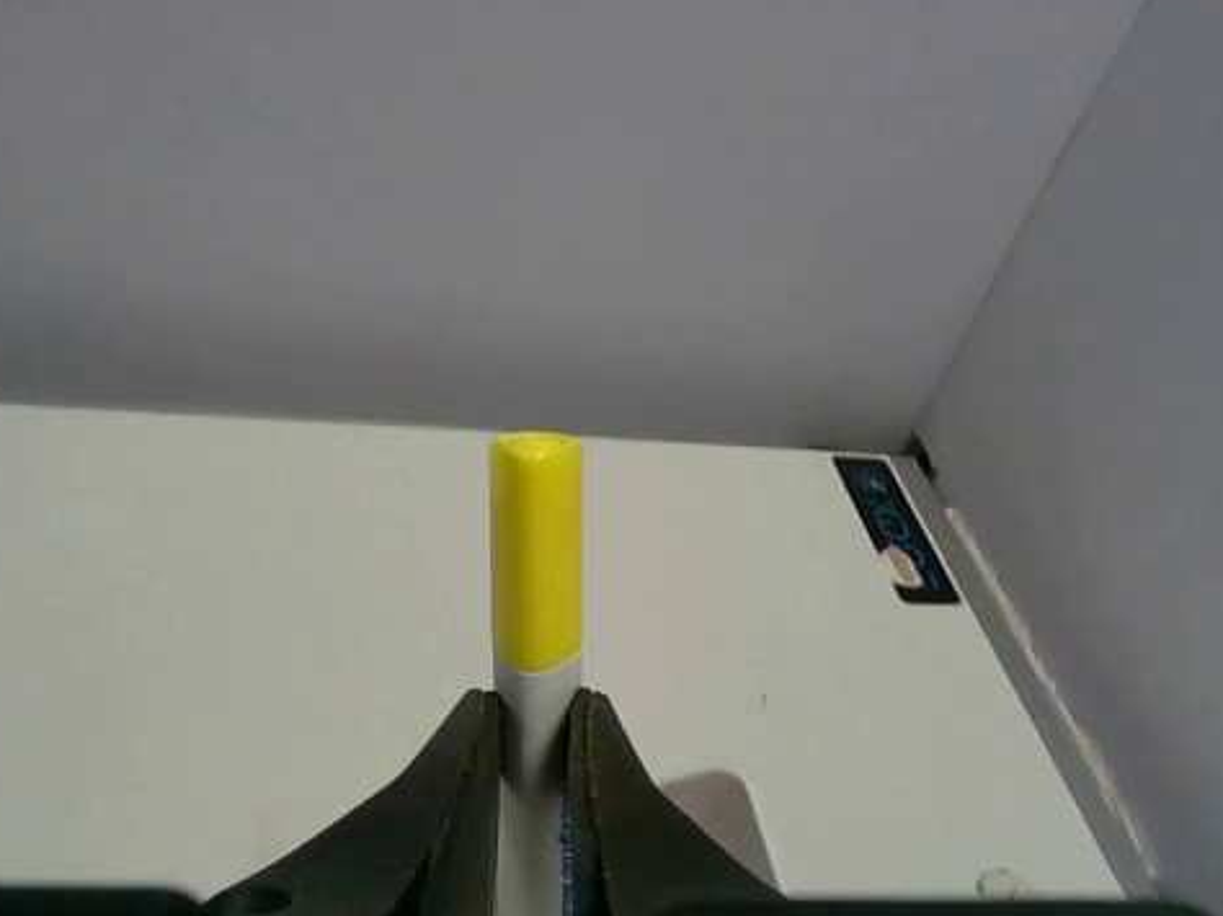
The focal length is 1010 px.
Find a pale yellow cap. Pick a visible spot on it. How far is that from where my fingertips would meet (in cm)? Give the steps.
Where the fingertips would meet: at (538, 718), depth ≈ 14.9 cm
Pale yellow cap: at (532, 463), depth ≈ 13.2 cm
Forward = object depth - fingertip depth = 13.2 - 14.9 = -1.7 cm
Right of the fingertips ≈ 0.0 cm
Down from the fingertips ≈ -3.5 cm
Total distance = √(forward² + right² + down²) = √((-1.7)² + 0.0² + (-3.5)²) = 3.9 cm
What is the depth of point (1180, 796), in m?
0.43
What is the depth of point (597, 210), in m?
0.49
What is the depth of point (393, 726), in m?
0.39
